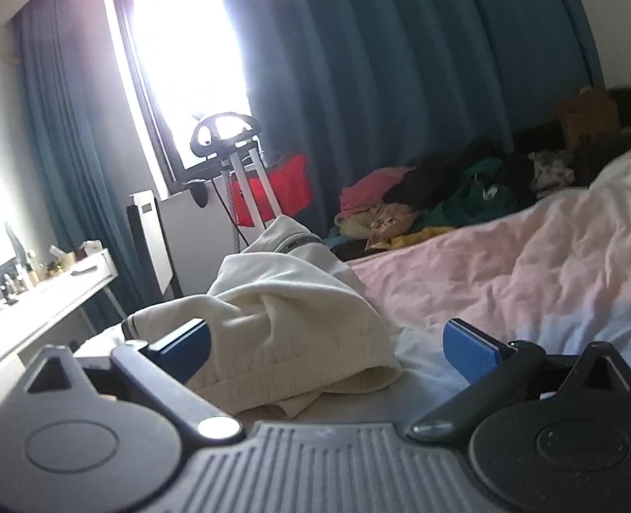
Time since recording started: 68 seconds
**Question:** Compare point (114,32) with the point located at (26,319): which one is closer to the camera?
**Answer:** The point located at (26,319)

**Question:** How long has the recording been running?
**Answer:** 68 seconds

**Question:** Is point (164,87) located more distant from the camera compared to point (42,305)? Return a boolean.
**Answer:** True

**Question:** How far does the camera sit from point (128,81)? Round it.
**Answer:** About 5 ft

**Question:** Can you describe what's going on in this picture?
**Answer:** A dark two-fingered gripper with blue pads reaches toward a bed where a cream-coloured garment lies crumpled beside pink and pale blue bedding. Behind it are a heap of mixed clothes, an upright device with a hose, and a bright window with blue curtains. A white table with small items on it stands at the left.

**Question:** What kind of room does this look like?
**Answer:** A bedroom

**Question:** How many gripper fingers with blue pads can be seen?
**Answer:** Two

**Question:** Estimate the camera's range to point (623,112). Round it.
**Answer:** About 3 ft

